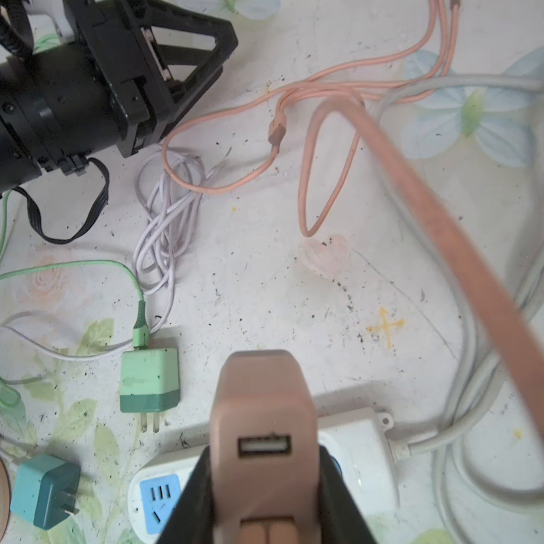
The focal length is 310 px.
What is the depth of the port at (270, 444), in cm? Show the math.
Real size ≈ 1.3 cm
Endpoints: (238, 446), (291, 444)
Size in the image = √((291 − 238)² + (446 − 444)²) = 53 px
Distance = focal length × real size / size in the image = 310 × 1.3 / 53 = 7.6 cm
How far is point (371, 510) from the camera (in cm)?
18.3
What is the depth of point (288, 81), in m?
0.268
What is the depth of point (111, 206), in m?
0.307
